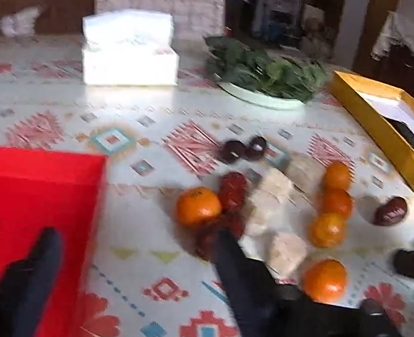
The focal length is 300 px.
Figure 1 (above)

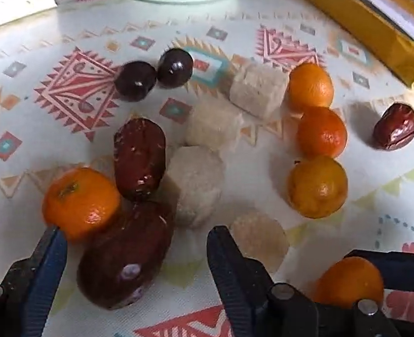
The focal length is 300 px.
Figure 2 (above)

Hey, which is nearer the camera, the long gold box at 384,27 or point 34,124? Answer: Point 34,124.
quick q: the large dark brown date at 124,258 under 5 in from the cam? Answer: Yes.
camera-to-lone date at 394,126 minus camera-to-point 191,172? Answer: 2.2 in.
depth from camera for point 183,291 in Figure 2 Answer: 5.2 in.
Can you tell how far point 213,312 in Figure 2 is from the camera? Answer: 5.0 in.
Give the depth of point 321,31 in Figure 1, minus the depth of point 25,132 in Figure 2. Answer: 117.7 in.
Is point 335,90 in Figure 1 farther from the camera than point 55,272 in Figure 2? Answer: Yes.
